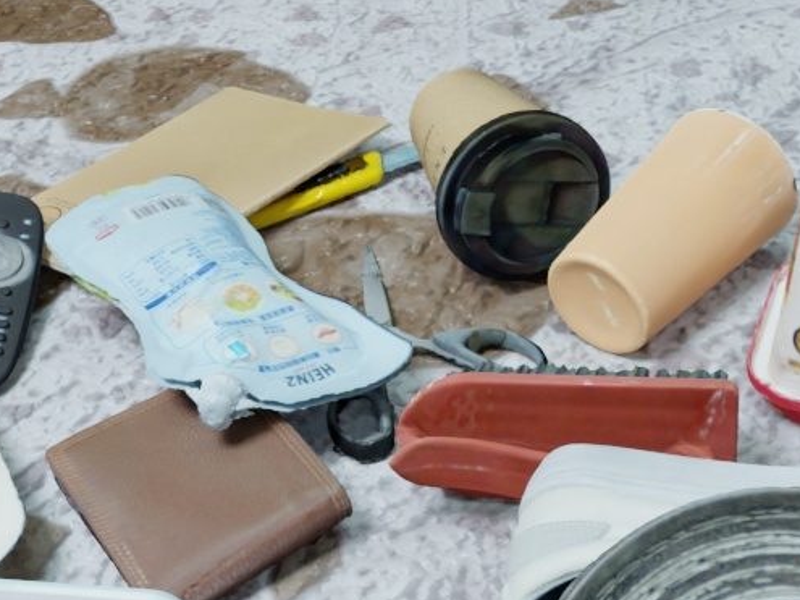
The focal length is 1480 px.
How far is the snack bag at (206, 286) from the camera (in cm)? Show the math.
Opposite edges: (77, 207), (333, 401)
Physical size across the view ≈ 15.6 cm
Size in the image = √((333 − 77)² + (401 − 207)²) = 321 px
Depth = focal length × physical size / size in the image = 1480 × 15.6 / 321 = 71.9 cm
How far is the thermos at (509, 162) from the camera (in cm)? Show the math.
Opposite edges: (490, 74), (490, 278)
Physical size across the view ≈ 11.0 cm
Size in the image = 278 − 74 = 204 px
Depth = focal length × physical size / size in the image = 1480 × 11.0 / 204 = 79.8 cm
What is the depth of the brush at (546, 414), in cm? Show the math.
Opposite edges: (396, 436), (738, 436)
Physical size across the view ≈ 14.6 cm
Size in the image = 738 − 396 = 342 px
Depth = focal length × physical size / size in the image = 1480 × 14.6 / 342 = 63.2 cm
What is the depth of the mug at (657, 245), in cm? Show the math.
Opposite edges: (572, 331), (769, 134)
Physical size across the view ≈ 13.9 cm
Size in the image = √((769 − 572)² + (331 − 134)²) = 279 px
Depth = focal length × physical size / size in the image = 1480 × 13.9 / 279 = 73.7 cm
